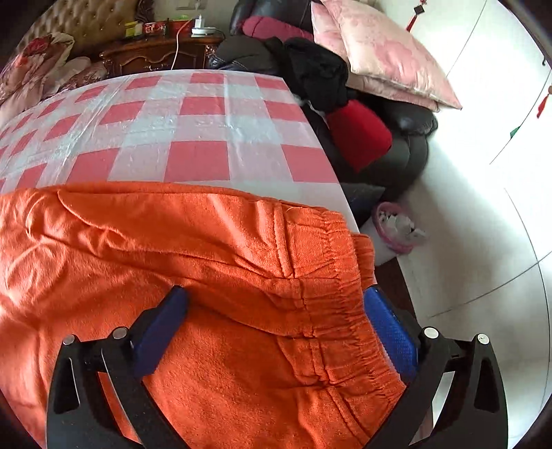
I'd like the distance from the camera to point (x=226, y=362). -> around 3.8 inches
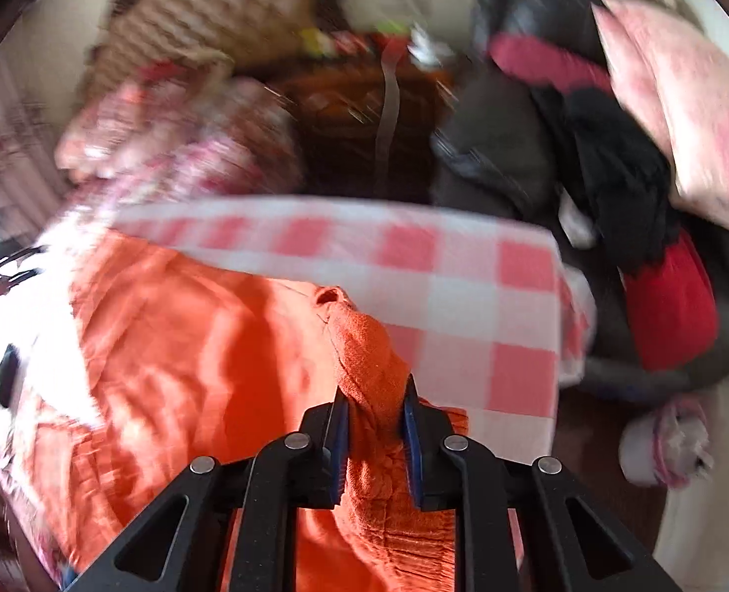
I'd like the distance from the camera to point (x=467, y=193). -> around 16.7 inches
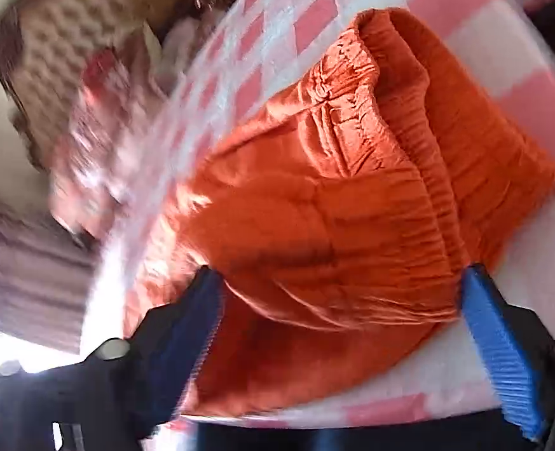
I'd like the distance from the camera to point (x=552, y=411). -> around 2.1 inches
